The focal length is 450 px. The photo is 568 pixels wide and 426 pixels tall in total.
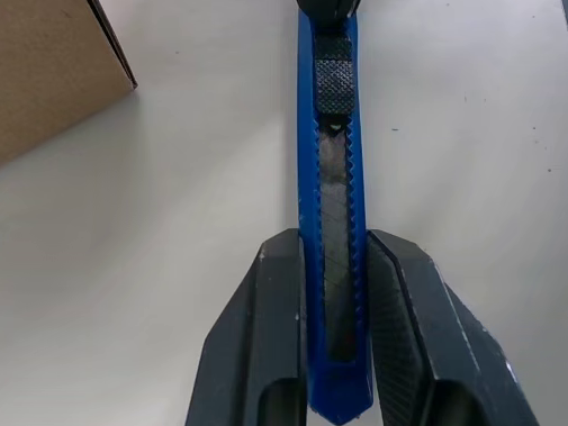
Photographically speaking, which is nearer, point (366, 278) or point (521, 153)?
point (366, 278)

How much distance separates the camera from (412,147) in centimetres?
12.5

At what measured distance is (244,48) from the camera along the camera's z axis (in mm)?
135

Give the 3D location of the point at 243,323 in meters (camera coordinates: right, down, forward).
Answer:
(-0.006, 0.017, 0.068)

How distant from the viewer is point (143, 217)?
12.0 cm

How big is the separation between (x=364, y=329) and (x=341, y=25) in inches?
3.02

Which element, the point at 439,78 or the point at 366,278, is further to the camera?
the point at 439,78

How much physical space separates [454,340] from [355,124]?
58 millimetres

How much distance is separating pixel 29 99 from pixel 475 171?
0.376 ft

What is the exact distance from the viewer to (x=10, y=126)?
0.347 ft

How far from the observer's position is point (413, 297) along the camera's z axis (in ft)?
0.224

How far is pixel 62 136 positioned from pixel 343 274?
88 millimetres

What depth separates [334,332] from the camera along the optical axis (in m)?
0.088

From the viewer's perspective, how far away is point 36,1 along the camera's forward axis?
81 millimetres

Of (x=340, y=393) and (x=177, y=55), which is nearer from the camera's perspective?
(x=340, y=393)

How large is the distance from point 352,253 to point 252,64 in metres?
0.070

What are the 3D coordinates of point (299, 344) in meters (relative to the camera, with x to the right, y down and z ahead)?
(0.002, 0.019, 0.063)

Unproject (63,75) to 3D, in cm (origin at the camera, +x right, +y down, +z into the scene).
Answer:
(-5.0, -3.1, 10.2)

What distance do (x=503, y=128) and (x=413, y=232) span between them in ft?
0.145

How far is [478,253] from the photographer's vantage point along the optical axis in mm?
116

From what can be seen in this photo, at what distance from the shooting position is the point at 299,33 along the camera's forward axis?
0.115 m
